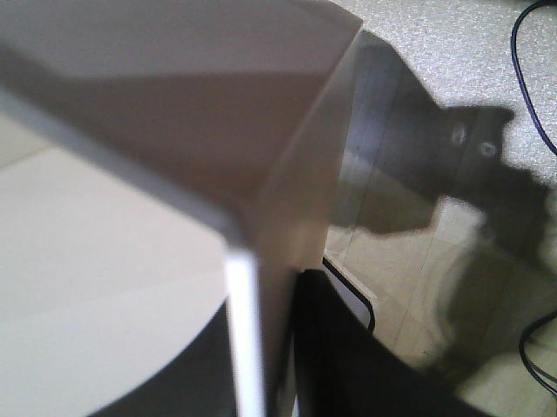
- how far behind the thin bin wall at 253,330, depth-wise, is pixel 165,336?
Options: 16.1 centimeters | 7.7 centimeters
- 16.1 centimeters
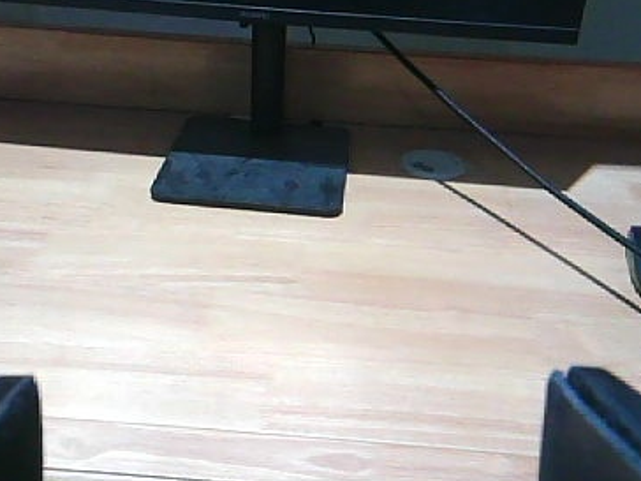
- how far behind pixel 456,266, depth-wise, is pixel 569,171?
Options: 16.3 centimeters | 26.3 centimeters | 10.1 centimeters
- 16.3 centimeters
